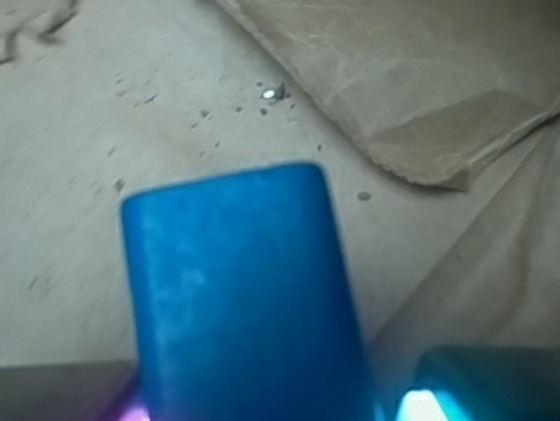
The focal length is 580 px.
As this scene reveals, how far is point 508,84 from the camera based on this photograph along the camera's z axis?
111mm

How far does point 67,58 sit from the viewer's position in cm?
11.8

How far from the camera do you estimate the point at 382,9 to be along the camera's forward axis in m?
0.114

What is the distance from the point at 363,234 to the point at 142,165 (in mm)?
46

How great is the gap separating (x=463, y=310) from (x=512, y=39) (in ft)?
0.176

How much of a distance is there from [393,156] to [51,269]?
0.070 meters

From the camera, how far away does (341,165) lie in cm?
11.4

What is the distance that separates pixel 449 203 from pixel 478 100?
0.021 metres

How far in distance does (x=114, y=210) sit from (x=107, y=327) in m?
0.023

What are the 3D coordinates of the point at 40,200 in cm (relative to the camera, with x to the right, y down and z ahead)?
(-4.8, -0.2, 11.4)

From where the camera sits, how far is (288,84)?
116mm

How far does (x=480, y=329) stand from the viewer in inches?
4.27

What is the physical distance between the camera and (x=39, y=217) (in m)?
0.113

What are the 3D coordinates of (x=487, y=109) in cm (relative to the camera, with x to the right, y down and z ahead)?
(4.0, -1.9, 11.1)

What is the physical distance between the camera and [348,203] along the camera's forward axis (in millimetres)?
113

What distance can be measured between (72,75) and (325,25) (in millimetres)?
53

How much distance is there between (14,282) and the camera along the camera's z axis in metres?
0.111

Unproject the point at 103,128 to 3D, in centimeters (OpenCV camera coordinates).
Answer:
(-3.6, -1.7, 11.6)
